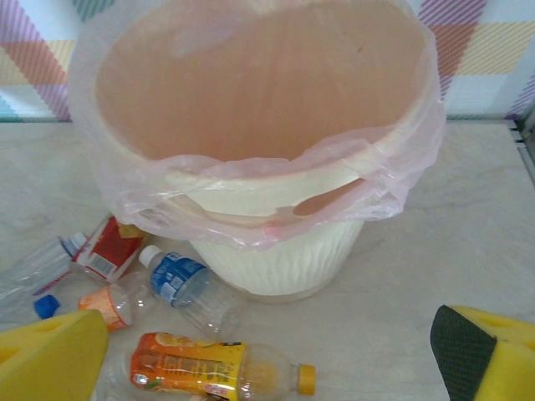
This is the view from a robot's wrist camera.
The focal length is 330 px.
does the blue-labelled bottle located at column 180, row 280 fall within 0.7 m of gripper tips yes
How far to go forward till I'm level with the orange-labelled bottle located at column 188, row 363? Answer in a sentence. The remaining forward travel before the fingers are even with the orange-labelled bottle located at column 188, row 363 is 17.3 cm.
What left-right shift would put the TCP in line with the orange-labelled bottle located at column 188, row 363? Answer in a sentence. The lateral move that lines the hand up with the orange-labelled bottle located at column 188, row 363 is 8.4 cm to the left.
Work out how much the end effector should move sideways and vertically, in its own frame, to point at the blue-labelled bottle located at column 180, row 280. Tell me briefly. Go 10.7 cm to the left and 19.7 cm down.
